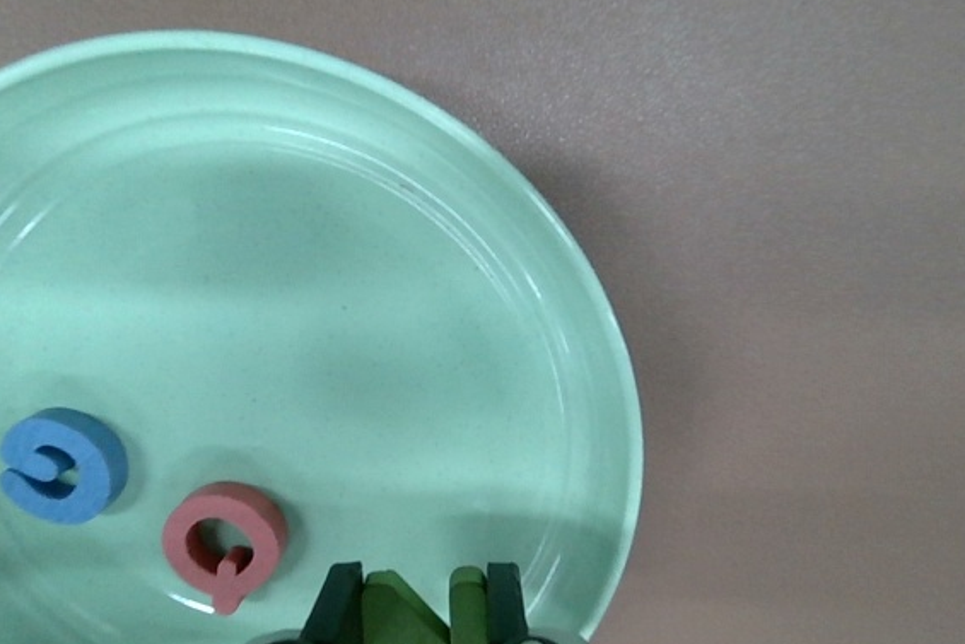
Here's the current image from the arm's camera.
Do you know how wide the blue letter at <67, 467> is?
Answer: around 0.031 m
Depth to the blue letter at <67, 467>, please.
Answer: around 0.177 m
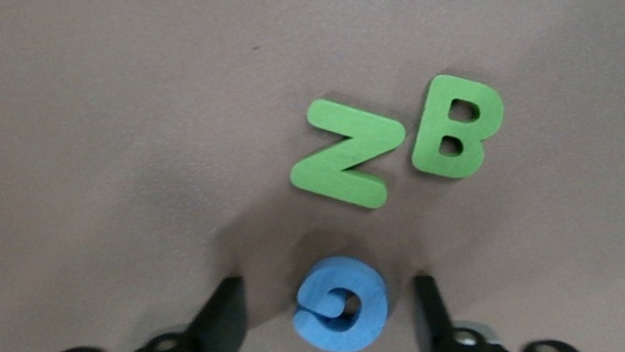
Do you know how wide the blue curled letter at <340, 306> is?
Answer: around 0.030 m
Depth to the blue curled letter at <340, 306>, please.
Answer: around 0.143 m
